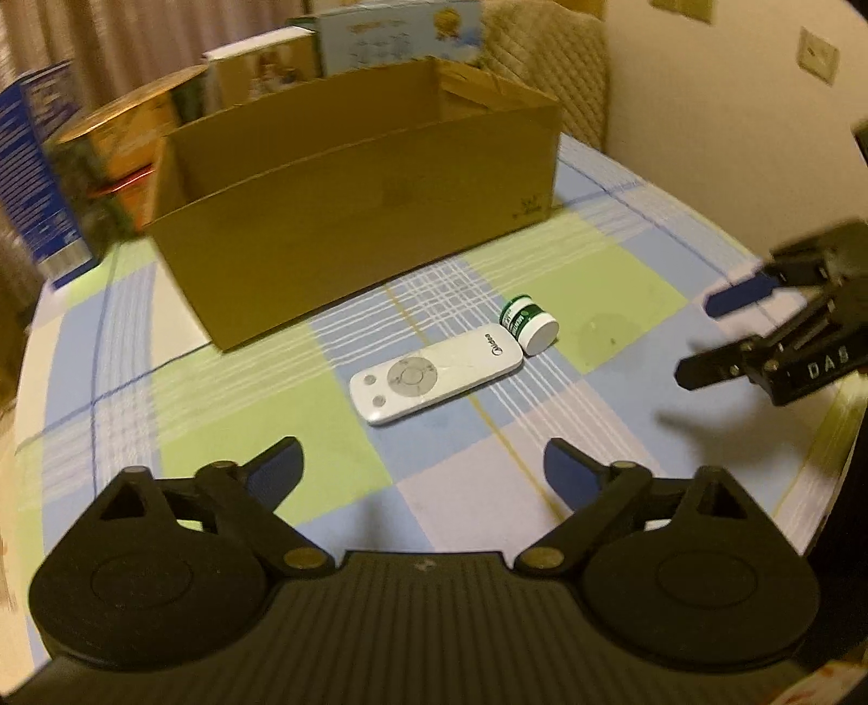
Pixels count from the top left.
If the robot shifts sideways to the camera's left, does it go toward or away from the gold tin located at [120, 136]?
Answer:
toward
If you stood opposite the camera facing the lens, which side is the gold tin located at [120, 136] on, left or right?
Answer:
right
